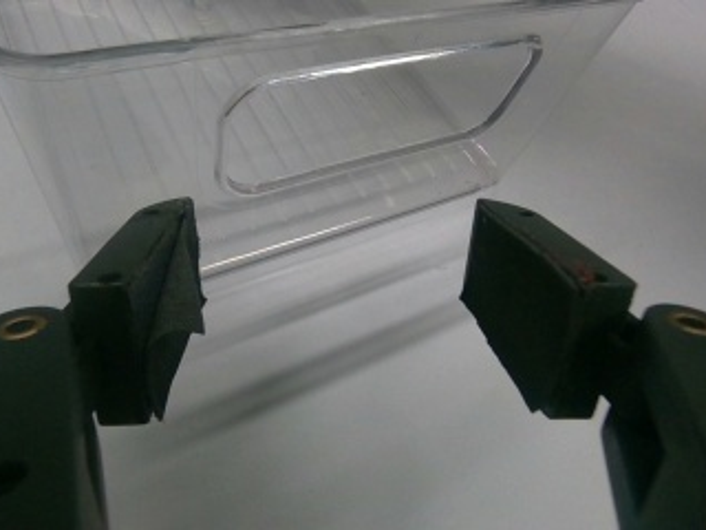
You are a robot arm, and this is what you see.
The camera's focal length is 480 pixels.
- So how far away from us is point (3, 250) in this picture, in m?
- Roughly 0.130 metres.
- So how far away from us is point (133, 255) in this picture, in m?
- Roughly 0.078 metres.
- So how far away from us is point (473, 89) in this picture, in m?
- Roughly 0.224 metres.
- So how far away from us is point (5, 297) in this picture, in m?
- Roughly 0.124 metres.
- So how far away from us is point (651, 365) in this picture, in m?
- Roughly 0.072 metres.
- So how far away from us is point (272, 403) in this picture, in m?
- Roughly 0.131 metres.
